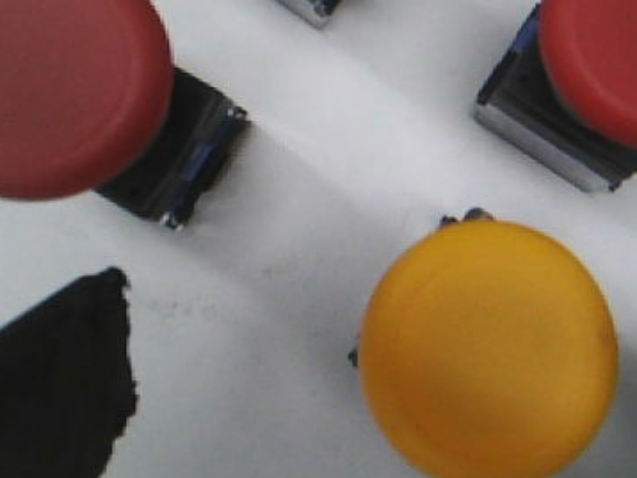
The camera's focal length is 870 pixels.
90 millimeters wide hole, the yellow button at x=488, y=336 pass or not
1) No 2) Yes
2)
How far is the red button at x=41, y=68 from where the picture was taken?
1) 130 millimeters 2) 67 millimeters 3) 34 millimeters 4) 254 millimeters
1)
What's the distance from my viewpoint to the yellow button at x=488, y=336?
1) 128 millimeters 2) 86 millimeters 3) 40 millimeters 4) 58 millimeters
1)
